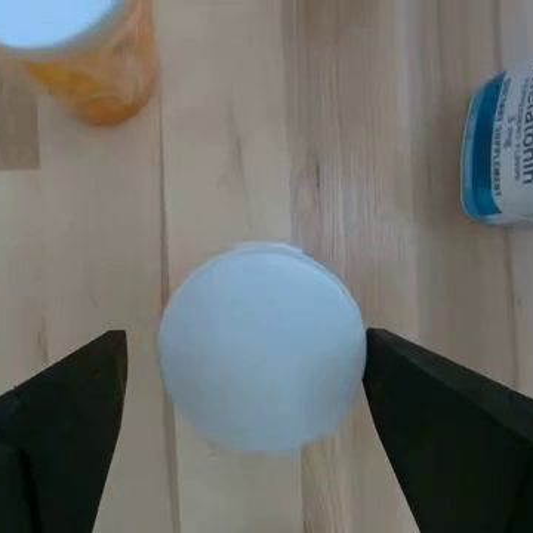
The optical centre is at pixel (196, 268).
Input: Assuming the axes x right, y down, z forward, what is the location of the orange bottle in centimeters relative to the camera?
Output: (-2.6, -4.9, 10.3)
